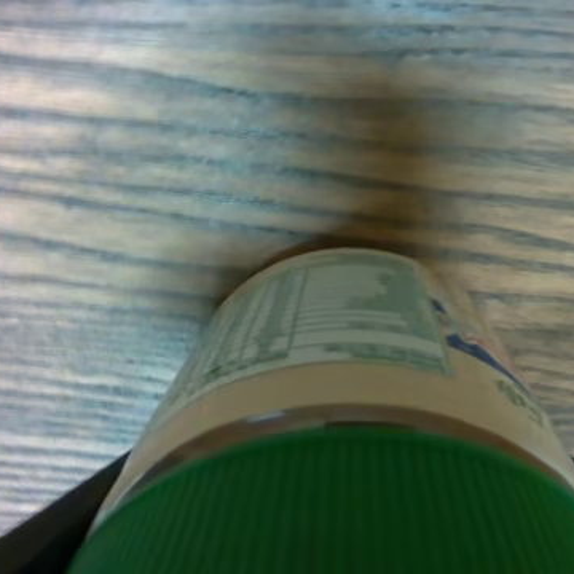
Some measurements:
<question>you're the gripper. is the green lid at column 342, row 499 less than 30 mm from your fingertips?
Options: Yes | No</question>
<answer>No</answer>
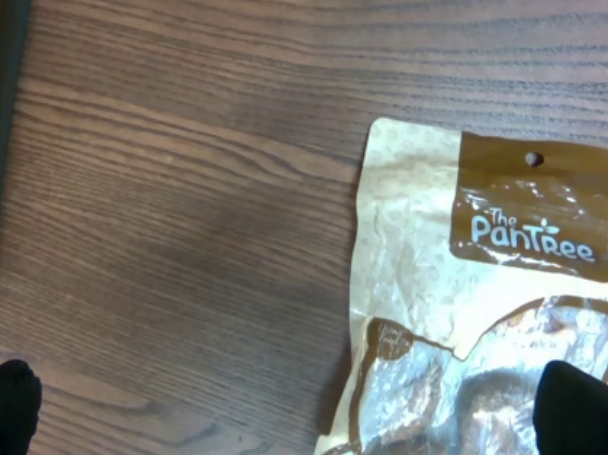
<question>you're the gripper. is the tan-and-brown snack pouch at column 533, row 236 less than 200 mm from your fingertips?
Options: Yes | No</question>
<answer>Yes</answer>
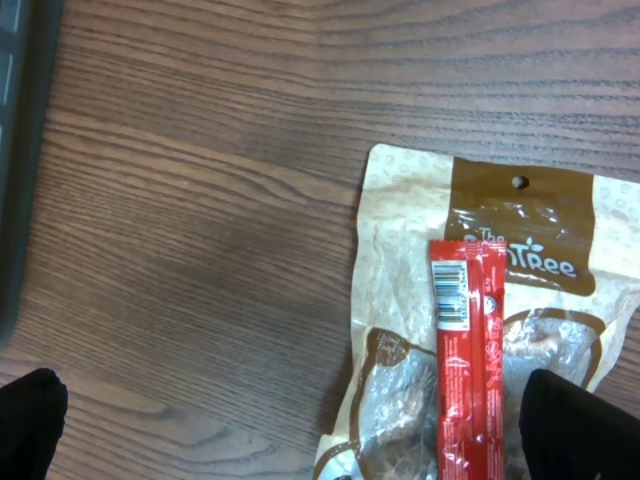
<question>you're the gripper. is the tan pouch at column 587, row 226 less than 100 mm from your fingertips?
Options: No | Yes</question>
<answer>No</answer>
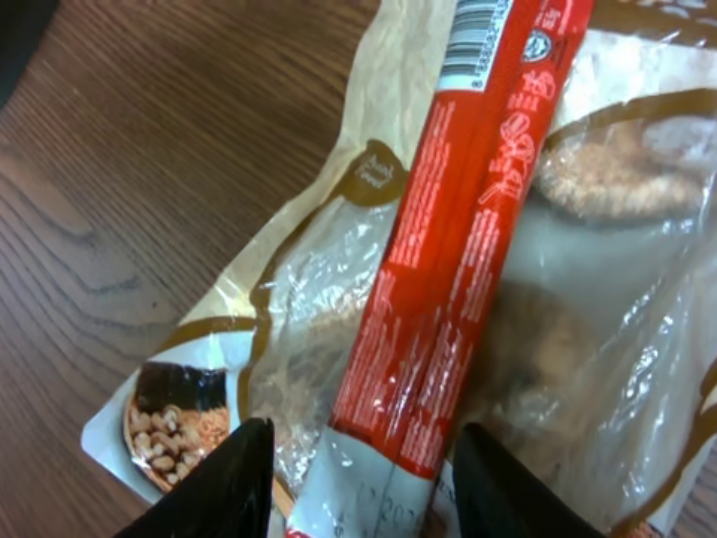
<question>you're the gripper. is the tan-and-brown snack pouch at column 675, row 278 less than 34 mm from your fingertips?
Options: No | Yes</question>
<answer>No</answer>
